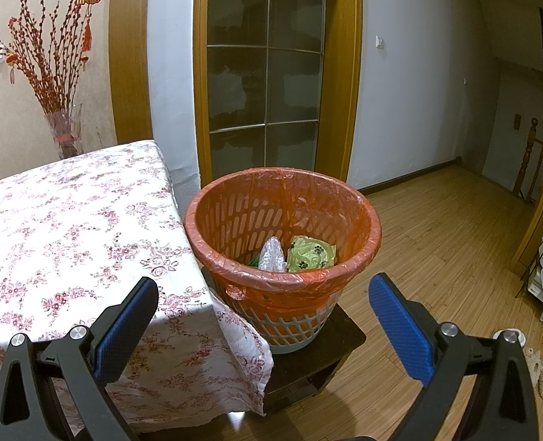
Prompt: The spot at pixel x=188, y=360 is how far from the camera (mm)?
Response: 221 mm

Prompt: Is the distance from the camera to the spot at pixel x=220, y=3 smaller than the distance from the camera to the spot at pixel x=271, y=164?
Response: Yep

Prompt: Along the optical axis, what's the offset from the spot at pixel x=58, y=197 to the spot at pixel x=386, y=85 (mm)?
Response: 1161 mm

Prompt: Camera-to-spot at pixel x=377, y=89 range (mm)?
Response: 1481 mm

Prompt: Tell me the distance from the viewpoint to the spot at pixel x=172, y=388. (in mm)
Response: 233 mm

